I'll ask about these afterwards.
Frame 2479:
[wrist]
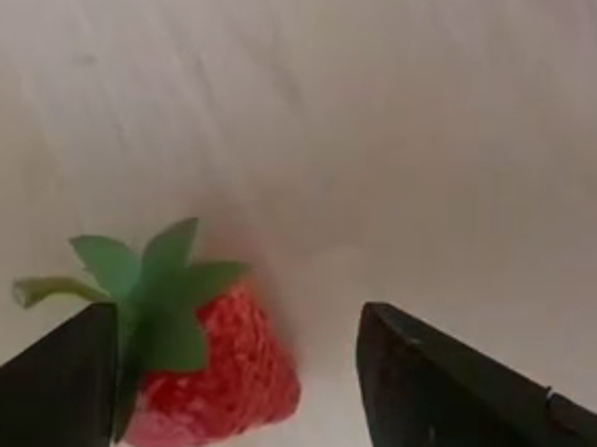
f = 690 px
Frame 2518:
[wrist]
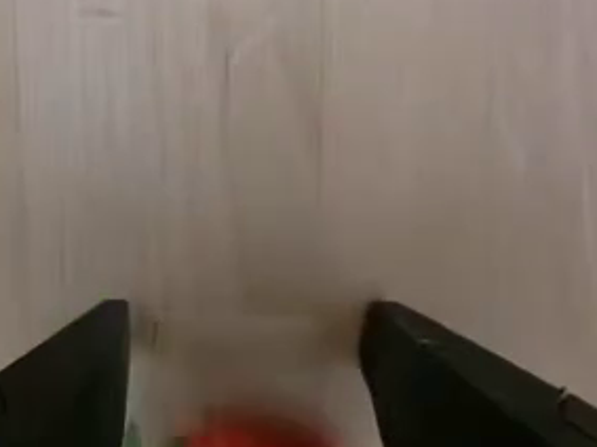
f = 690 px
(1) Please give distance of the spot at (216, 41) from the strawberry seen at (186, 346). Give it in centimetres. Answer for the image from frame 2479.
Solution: Close to 5.3cm.
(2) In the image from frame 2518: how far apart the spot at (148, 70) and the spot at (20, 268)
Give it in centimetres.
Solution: It's about 3.4cm.
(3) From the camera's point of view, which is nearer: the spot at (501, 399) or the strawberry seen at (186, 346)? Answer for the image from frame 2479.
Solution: the spot at (501, 399)
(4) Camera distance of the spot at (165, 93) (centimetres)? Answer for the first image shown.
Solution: Its depth is about 11.9cm.
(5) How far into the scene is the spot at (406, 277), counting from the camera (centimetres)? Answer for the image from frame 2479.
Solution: It's 12.5cm away.
